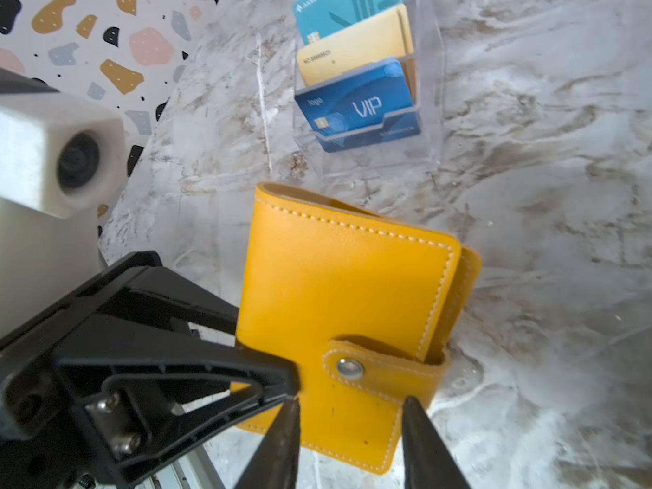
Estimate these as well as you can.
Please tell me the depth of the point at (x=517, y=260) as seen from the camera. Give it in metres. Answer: Approx. 0.174 m.
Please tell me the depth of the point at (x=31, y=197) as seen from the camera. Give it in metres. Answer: Approx. 0.099 m.
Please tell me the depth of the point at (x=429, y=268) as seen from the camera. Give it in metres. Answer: Approx. 0.096 m.
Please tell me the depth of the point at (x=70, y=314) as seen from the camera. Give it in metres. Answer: Approx. 0.127 m.
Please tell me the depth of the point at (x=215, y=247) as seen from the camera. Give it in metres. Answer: Approx. 0.344 m.
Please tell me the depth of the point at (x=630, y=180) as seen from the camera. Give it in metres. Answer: Approx. 0.151 m.
